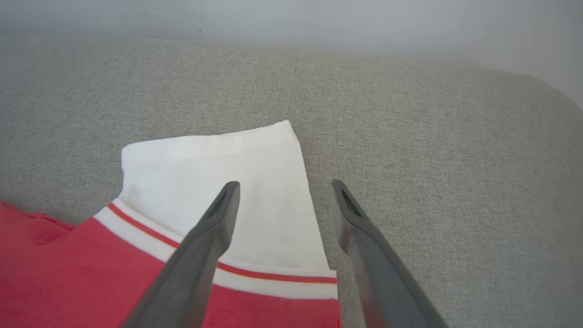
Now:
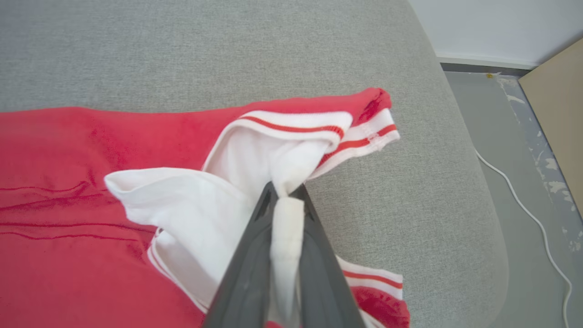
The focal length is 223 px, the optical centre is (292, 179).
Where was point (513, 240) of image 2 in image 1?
out of view
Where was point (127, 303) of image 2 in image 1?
out of view
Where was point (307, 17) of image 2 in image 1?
[475, 181]
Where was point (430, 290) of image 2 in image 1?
out of view
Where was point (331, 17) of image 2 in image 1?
[508, 178]
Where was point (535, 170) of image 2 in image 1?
out of view
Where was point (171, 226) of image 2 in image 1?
out of view
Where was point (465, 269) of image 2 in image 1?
out of view
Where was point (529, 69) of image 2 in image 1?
out of view
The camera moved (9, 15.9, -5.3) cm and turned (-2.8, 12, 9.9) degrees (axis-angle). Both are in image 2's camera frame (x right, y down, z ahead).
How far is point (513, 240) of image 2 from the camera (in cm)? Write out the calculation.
In image 1: out of view, so can't triangulate
Estimated depth ~ 62.6 cm
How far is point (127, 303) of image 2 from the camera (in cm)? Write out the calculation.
In image 1: out of view, so can't triangulate
Estimated depth ~ 14.6 cm
